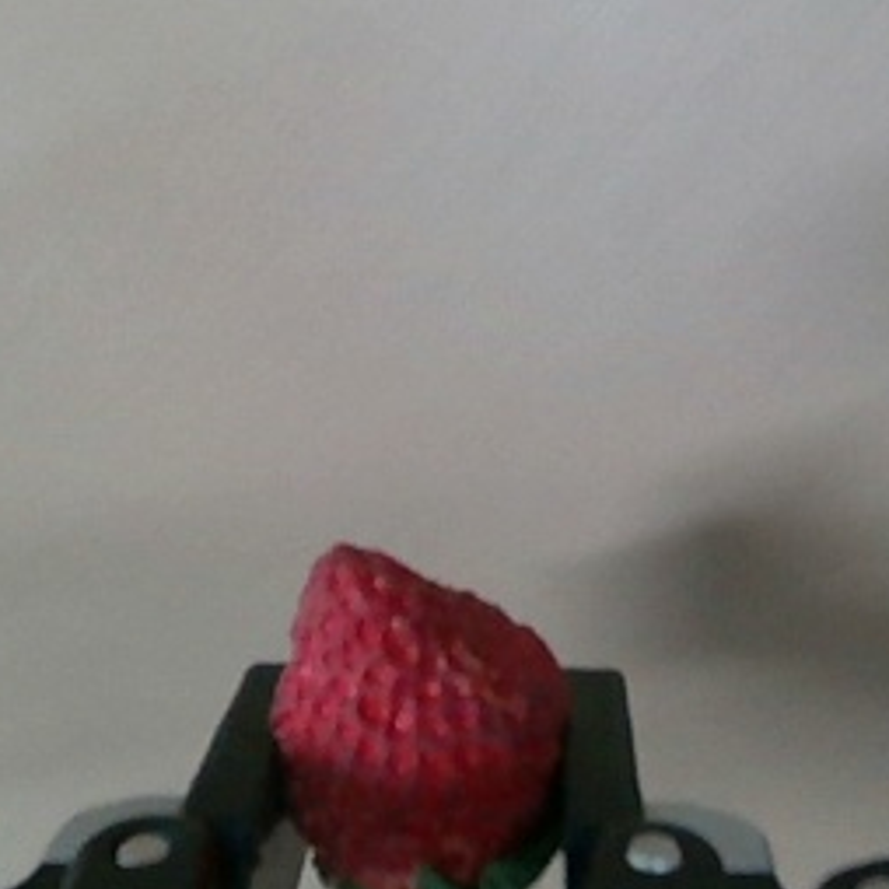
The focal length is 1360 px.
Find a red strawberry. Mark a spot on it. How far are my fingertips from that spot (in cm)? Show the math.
Where the fingertips would meet: pixel (441, 747), depth ≈ 16.4 cm
Red strawberry: pixel (418, 705), depth ≈ 13.3 cm
Forward = object depth − fingertip depth = 13.3 − 16.4 = -3.1 cm
Right of the fingertips ≈ 0.0 cm
Down from the fingertips ≈ -1.5 cm
Total distance = √(forward² + right² + down²) = √((-3.1)² + 0.0² + (-1.5)²) = 3.4 cm
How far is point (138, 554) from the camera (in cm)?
24.7
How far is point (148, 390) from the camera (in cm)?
24.0
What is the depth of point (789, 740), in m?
0.20
